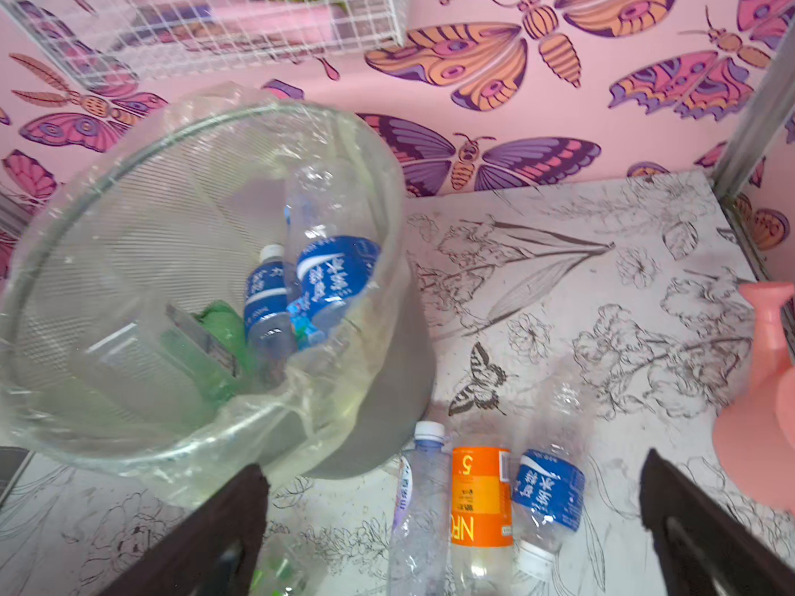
Because of the Pocari Sweat bottle at pixel (548, 491), which side of the frame is the risky lane, left or right?
right
Suppose the Pocari Sweat bottle at pixel (548, 491) and a cup placed at the exact middle of the image trade positions. Which way does the Pocari Sweat bottle at pixel (548, 491) travel, left or right?
left
